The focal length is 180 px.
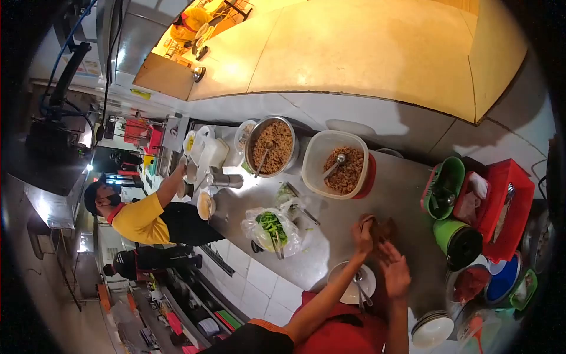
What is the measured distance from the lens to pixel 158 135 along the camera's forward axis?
1.886 meters

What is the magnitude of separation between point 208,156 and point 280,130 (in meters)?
0.488

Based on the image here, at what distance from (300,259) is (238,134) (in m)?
0.621

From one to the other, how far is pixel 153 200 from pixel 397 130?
1.087 metres

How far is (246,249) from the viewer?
33.67 inches

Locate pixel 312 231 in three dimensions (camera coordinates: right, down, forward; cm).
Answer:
(10.8, 19.3, 66.5)

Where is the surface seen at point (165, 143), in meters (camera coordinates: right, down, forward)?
(-1.268, -0.397, 1.609)

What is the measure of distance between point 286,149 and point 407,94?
0.476 meters

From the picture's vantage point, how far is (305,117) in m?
0.598

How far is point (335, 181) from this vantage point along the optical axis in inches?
21.50

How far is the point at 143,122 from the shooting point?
1721 mm

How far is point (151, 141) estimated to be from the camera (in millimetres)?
1849

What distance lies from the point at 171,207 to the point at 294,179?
2.415m

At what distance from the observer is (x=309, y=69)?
0.363 meters

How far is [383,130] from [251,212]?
23.16 inches

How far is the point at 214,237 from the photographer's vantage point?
2.428 metres

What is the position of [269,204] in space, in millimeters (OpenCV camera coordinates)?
(-64, 101, 771)

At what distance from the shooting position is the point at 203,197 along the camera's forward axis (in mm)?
1009
